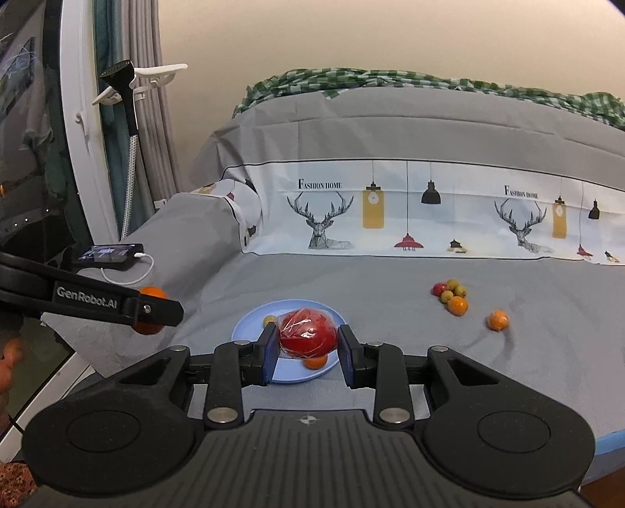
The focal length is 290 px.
In camera coordinates, the spot at pixel <268, 370> has a depth of 10cm.
From the viewpoint of this photo, the spot at pixel <225, 87> is 94cm away.
When the spot at pixel <96, 131> and the spot at pixel <490, 249> are compared by distance to the camera, the closer is the spot at pixel <490, 249>.
The depth of the spot at pixel <408, 321> is 51cm.
